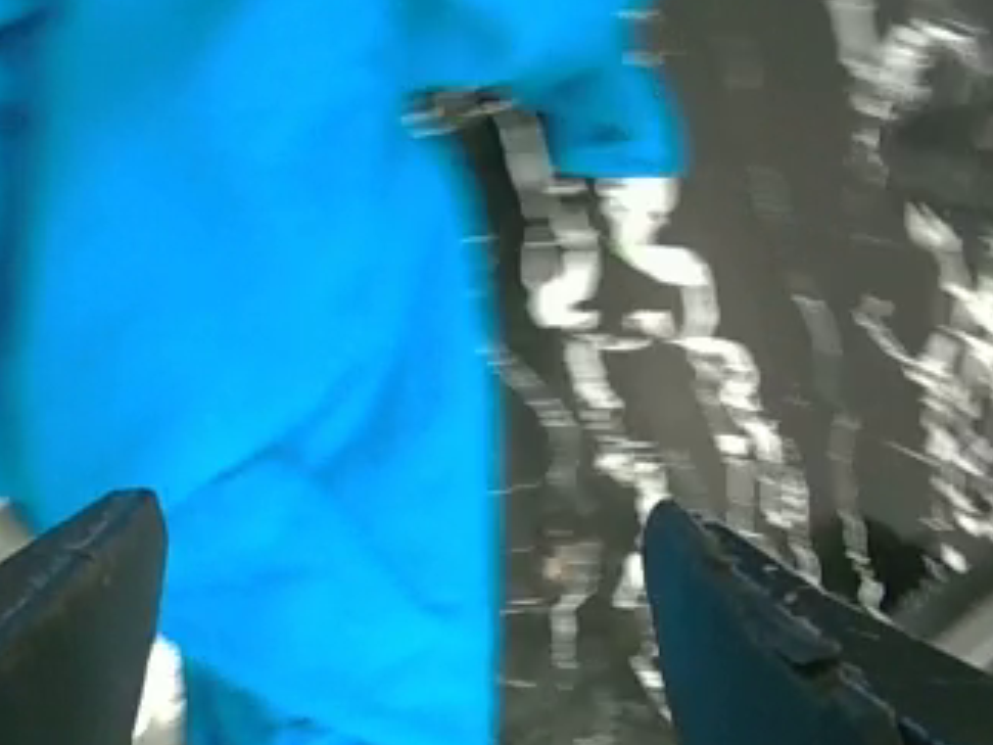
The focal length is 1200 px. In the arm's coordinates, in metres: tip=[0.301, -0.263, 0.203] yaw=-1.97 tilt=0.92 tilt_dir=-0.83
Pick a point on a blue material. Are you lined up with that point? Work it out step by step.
Blue material: pixel (117, 231)
Going straight down, the gripper lands at: (121, 427)
Error right in the image ≈ -0.003 m
Error up in the image ≈ 0.043 m
Image right, in the arm's axes = (cos(yaw), sin(yaw)) = (cos(-1.97), sin(-1.97)) = (-0.389, -0.921)
Image up, in the arm's axes = (-sin(yaw), cos(yaw)) = (0.921, -0.389)
Move = error right × image right + error up × image up = -0.003 × (-0.389, -0.921) + 0.043 × (0.921, -0.389) = (0.041, -0.014) m
Target = tip + move = (0.301, -0.263) + (0.041, -0.014) = (0.342, -0.277) m
Distance to move = √(0.041² + (-0.014)²) = 0.043 m
Lined up (within 0.02 m)? 0.043 ≥ 0.02, so no
